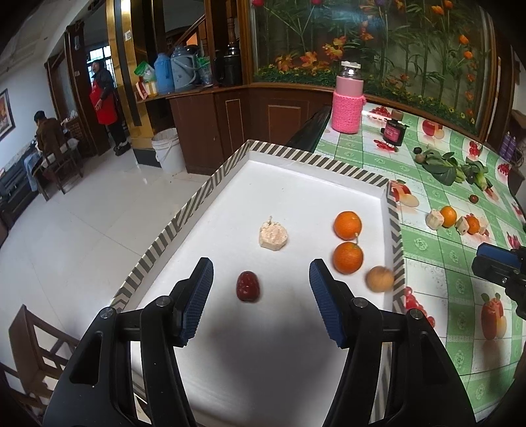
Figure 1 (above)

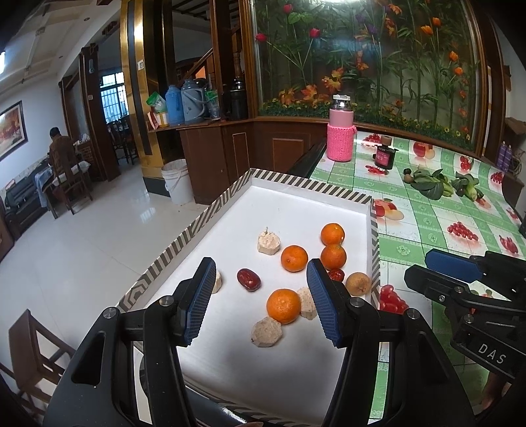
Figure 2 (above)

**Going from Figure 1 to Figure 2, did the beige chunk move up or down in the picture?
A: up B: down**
B

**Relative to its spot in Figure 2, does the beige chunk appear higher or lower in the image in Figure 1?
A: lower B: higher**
B

